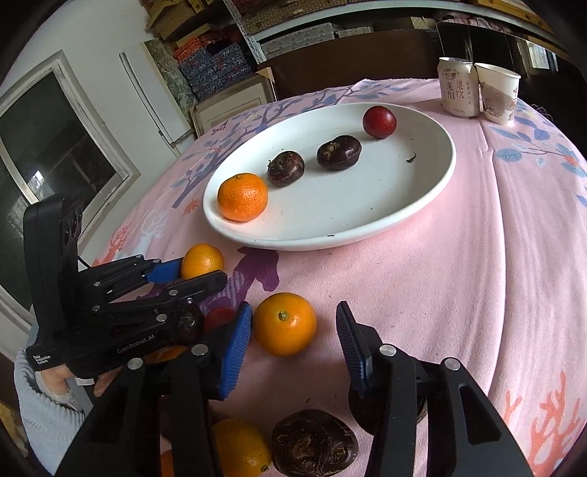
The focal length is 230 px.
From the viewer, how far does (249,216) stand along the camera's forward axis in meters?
0.191

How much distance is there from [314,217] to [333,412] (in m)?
0.142

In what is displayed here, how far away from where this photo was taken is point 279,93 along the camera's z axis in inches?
39.20

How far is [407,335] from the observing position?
10.9 cm

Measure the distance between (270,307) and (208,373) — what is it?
5.1cm

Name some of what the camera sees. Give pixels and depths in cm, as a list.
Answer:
- can (456, 88): 18.9 cm

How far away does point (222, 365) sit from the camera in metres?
0.072

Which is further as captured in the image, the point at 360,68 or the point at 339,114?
the point at 360,68

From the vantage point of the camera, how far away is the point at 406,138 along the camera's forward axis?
207 millimetres

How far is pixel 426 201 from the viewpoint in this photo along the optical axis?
11.6 cm

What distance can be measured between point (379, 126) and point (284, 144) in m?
0.136

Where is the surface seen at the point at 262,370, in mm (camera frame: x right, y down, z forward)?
(-21, 75, 127)

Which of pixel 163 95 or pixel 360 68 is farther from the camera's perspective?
pixel 163 95

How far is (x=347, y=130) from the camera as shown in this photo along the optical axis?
0.261 m

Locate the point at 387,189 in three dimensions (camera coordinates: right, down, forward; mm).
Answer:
(77, -51, 173)

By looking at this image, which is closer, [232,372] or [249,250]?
[232,372]

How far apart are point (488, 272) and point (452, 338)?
5.1 centimetres

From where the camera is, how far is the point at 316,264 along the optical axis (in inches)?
6.33
